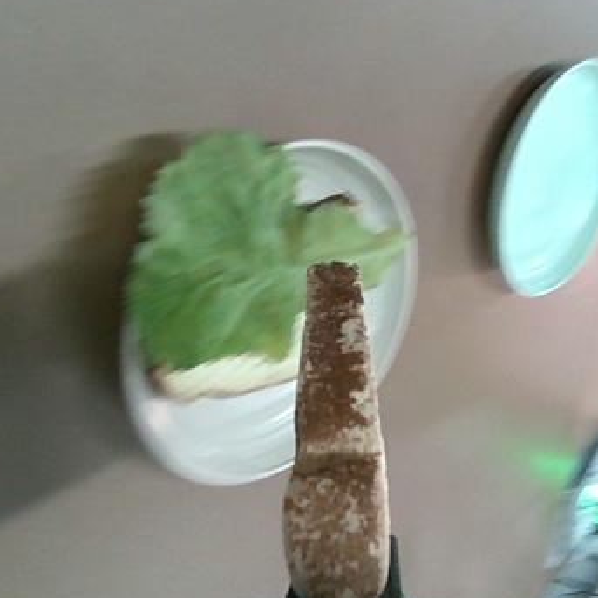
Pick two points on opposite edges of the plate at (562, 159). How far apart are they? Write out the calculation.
Real size ~ 19.8 cm
Opposite edges: (535, 295), (581, 63)
Size in the image = sqrt((581 - 535)**2 + (295 - 63)**2) = 237 px
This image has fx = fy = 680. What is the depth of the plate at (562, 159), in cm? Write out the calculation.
Depth = focal length * real size / size in the image = 680 * 19.8 / 237 = 56.8 cm
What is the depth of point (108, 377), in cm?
33.4
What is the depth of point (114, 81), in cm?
28.6
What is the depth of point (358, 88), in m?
0.39
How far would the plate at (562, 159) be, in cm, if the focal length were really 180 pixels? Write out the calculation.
Depth = focal length * real size / size in the image = 180 * 19.8 / 237 = 15.0 cm
